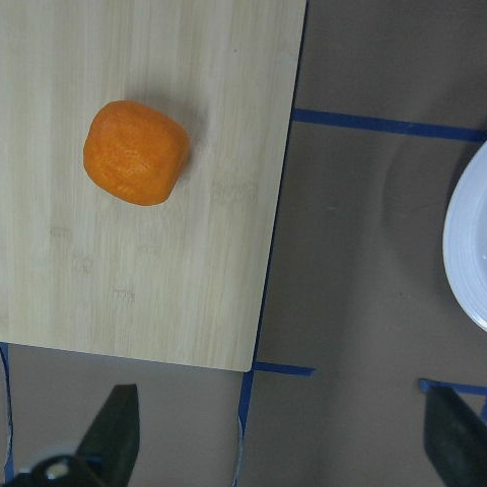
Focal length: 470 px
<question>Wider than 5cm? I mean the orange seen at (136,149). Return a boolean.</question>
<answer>True</answer>
